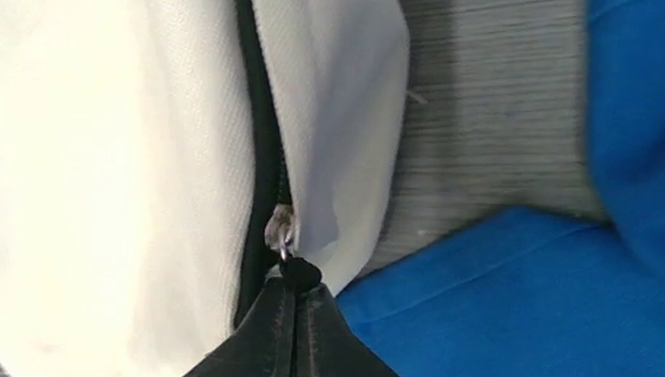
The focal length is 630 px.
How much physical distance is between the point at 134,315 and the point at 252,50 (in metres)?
0.11

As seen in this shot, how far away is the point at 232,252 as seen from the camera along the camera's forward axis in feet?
0.50

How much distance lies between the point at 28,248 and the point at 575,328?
200mm

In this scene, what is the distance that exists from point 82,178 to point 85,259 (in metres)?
0.03

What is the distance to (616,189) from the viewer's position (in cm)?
18.6

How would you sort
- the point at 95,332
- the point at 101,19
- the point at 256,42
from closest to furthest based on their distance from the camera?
the point at 256,42 → the point at 101,19 → the point at 95,332

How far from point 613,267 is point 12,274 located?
21.8 centimetres

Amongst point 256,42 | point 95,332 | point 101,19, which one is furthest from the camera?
point 95,332

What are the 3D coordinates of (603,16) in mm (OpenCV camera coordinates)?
(77, -49, 184)

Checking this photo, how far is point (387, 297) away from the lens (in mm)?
245

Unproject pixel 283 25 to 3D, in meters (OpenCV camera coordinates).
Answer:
(-0.012, -0.037, 0.146)

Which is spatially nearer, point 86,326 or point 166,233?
point 166,233

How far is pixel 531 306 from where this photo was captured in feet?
0.71

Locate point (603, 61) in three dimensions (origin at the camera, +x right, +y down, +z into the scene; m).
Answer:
(0.078, -0.036, 0.187)

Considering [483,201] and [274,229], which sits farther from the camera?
[483,201]

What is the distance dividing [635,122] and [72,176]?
7.09 inches

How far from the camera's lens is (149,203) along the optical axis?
0.20 m

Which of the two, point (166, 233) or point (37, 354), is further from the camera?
point (37, 354)

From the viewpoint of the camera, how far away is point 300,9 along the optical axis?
0.15 m

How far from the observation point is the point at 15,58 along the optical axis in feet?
0.70

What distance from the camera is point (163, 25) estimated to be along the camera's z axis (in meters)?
0.15

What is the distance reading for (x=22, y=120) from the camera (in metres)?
0.22

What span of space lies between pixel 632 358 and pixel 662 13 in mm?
108
